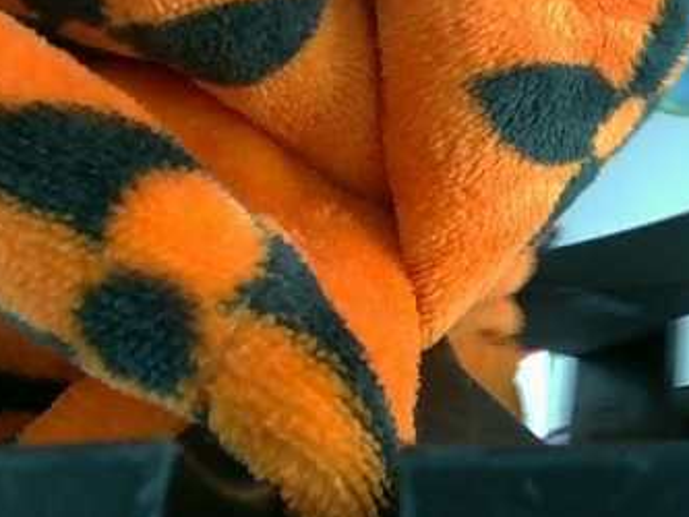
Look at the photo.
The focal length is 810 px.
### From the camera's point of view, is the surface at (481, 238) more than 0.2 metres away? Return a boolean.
False

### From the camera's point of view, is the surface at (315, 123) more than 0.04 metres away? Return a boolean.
True

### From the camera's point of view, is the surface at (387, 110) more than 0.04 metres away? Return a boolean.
True

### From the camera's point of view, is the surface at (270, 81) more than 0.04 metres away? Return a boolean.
True

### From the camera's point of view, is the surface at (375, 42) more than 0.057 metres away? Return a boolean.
True

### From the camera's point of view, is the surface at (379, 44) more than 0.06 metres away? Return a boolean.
True

